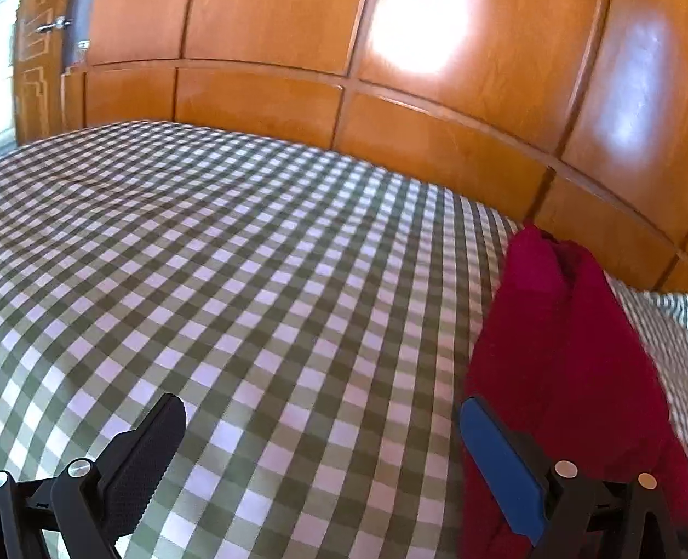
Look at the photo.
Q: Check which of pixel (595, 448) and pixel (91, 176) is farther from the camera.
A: pixel (91, 176)
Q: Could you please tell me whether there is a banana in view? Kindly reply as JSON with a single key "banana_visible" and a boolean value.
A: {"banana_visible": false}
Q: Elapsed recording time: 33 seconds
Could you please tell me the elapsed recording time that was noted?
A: 33 seconds
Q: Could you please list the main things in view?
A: Checked fabric, dark red cloth, wooden panels, a door, gripper fingers
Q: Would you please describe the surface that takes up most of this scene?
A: It is a broad, soft-looking surface covered in green-and-white checked fabric.
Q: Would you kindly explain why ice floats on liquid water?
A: Ice floats because water expands as it freezes, making ice less dense than liquid water.
